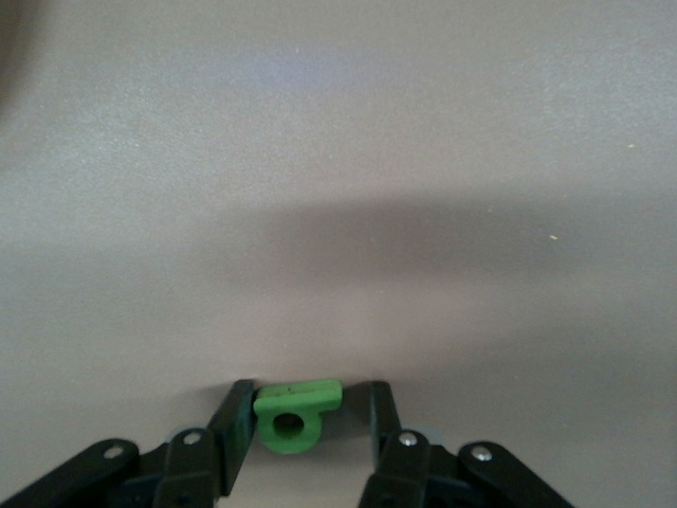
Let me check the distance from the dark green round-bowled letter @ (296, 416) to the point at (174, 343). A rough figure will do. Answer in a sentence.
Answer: Going straight from the dark green round-bowled letter @ (296, 416) to the point at (174, 343) covers 5 centimetres.
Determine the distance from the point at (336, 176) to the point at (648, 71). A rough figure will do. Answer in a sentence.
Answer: The real-world distance between the point at (336, 176) and the point at (648, 71) is approximately 11 centimetres.
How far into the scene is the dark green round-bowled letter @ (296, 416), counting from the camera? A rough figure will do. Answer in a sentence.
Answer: The depth of the dark green round-bowled letter @ (296, 416) is 16 centimetres.
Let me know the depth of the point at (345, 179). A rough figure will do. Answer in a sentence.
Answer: The z-distance from the camera to the point at (345, 179) is 14 centimetres.
